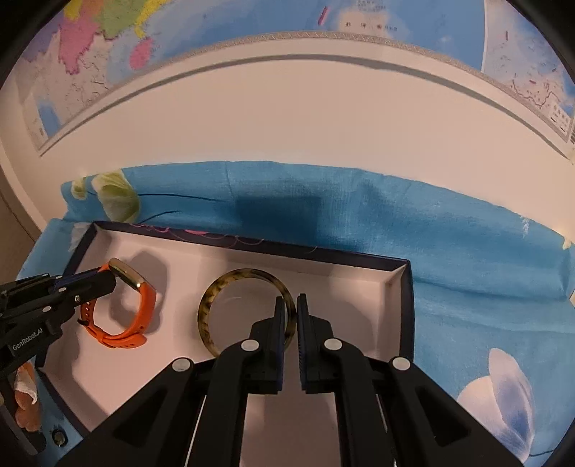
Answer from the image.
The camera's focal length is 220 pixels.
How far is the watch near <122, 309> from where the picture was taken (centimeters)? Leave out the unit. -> 14.9
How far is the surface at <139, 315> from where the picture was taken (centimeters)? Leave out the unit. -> 11.7
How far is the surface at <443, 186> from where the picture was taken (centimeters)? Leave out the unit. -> 15.6
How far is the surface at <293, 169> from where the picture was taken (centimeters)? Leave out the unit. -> 17.9
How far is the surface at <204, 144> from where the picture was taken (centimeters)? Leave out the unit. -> 18.4
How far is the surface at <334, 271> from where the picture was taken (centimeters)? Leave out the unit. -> 14.1
